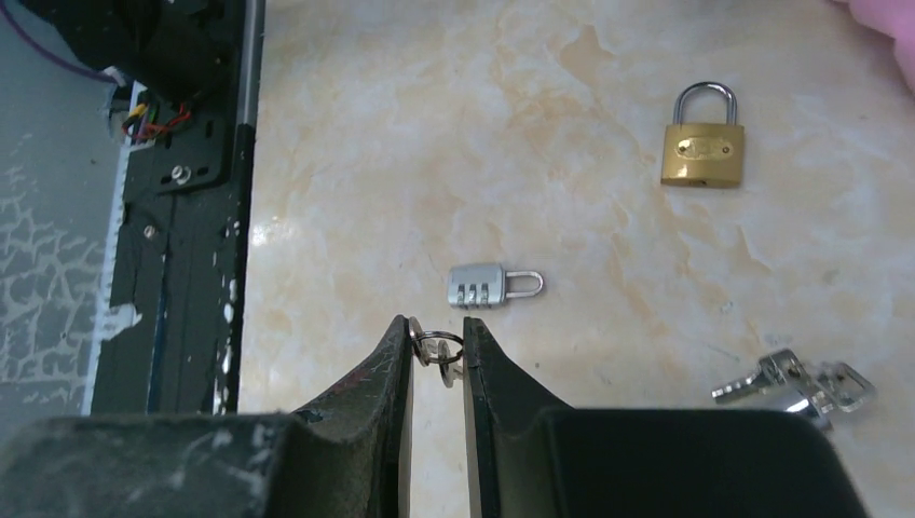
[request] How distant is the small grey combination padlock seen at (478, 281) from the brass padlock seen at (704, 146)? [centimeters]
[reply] Looks like 13.5 cm.
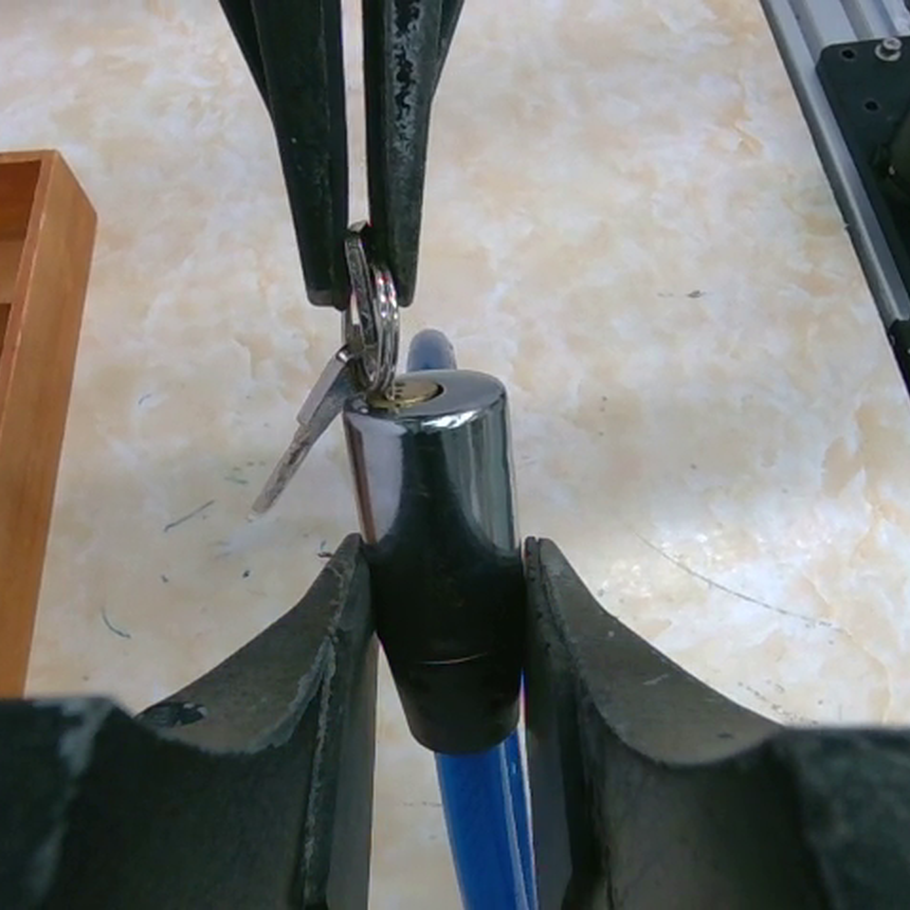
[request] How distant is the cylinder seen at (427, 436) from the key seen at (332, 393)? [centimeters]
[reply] Looks like 2.0 cm.
